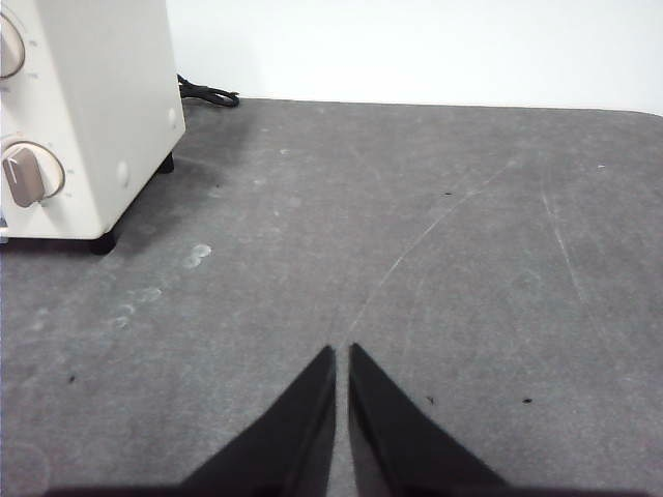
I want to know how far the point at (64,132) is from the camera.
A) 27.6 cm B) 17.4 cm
A) 27.6 cm
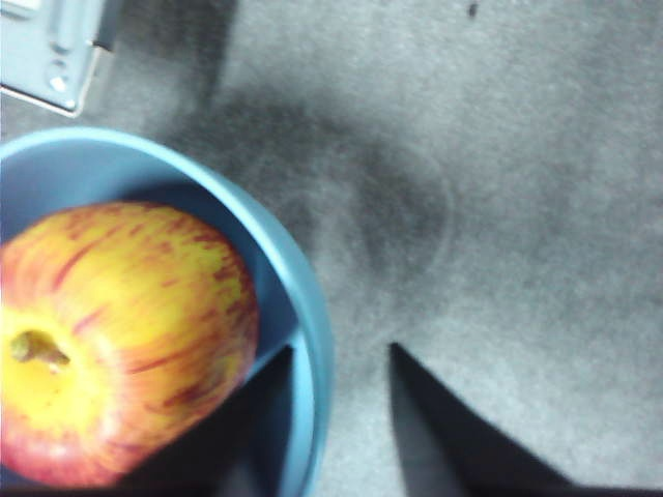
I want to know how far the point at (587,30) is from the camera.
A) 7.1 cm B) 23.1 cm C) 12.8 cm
C) 12.8 cm
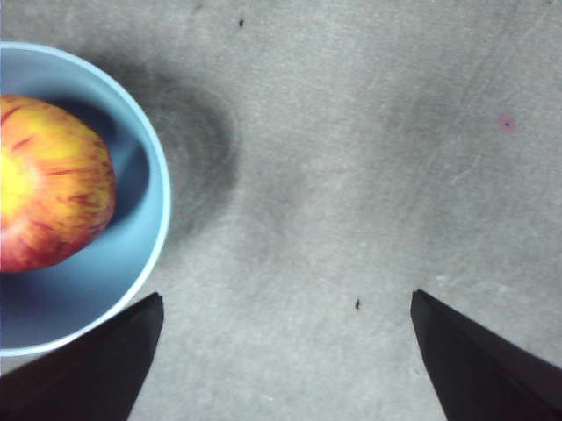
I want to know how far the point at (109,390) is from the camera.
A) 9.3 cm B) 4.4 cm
A) 9.3 cm
